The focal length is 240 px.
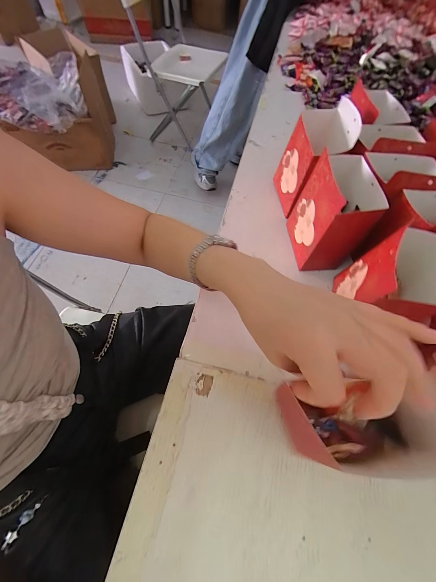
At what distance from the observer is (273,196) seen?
1.517 feet

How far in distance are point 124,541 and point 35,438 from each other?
0.154 meters

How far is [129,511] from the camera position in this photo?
0.249 metres

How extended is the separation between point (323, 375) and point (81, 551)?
503 mm

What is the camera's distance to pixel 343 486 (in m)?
0.265

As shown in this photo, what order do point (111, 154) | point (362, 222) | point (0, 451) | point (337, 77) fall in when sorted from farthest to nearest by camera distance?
point (111, 154) → point (337, 77) → point (362, 222) → point (0, 451)

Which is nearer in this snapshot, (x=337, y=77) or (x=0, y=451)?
(x=0, y=451)

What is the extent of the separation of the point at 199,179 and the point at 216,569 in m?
1.455

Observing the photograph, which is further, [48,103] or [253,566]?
[48,103]

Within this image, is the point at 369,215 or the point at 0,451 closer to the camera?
the point at 0,451

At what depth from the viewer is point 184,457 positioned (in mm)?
271

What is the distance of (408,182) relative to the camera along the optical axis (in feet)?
0.974

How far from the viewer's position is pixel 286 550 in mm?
243

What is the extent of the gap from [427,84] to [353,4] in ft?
1.575

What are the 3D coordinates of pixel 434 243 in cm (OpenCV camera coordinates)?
(24.7, -5.5, 27.5)

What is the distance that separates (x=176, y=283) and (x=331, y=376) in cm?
107.0

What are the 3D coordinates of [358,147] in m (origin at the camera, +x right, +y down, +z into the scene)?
(0.192, -0.196, 0.329)

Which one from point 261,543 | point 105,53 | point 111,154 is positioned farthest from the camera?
point 105,53

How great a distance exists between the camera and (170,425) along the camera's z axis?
0.938 ft

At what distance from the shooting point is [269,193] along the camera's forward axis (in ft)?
1.538

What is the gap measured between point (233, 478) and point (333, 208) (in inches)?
12.96

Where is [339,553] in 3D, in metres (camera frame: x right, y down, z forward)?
(0.124, 0.267, 0.246)

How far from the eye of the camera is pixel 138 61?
153.9 centimetres
